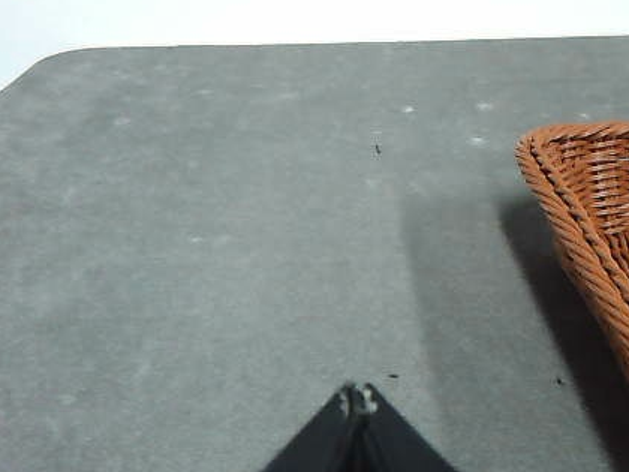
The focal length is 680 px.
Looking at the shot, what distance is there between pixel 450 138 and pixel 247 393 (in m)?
0.299

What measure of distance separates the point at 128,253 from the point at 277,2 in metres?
0.420

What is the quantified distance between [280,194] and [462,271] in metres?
0.144

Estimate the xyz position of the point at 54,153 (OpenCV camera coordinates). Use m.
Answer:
(-0.193, -0.061, 0.526)

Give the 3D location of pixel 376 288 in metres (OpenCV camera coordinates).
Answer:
(0.033, 0.028, 0.357)

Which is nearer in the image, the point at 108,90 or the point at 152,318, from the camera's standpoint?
the point at 152,318

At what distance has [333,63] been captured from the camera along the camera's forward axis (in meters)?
0.687

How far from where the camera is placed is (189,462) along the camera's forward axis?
10.46 inches

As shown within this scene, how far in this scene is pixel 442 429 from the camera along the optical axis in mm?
272

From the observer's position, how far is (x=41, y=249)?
0.408 m

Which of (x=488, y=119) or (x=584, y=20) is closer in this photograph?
(x=488, y=119)

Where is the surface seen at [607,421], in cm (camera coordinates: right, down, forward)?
(12.0, 7.6, 26.9)

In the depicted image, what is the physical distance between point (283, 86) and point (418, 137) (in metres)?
0.170

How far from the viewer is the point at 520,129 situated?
53.0 cm

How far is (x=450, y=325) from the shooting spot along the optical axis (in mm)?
328

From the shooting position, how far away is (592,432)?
0.265m

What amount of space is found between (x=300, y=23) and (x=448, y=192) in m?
0.366

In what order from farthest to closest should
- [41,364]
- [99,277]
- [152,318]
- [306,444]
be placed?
[99,277]
[152,318]
[41,364]
[306,444]

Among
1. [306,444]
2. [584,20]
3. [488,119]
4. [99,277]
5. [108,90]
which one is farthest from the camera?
[584,20]

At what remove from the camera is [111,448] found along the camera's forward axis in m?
0.274

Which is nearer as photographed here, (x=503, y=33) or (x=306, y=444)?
(x=306, y=444)

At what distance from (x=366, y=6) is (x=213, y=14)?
0.160 meters

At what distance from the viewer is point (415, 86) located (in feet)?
2.051
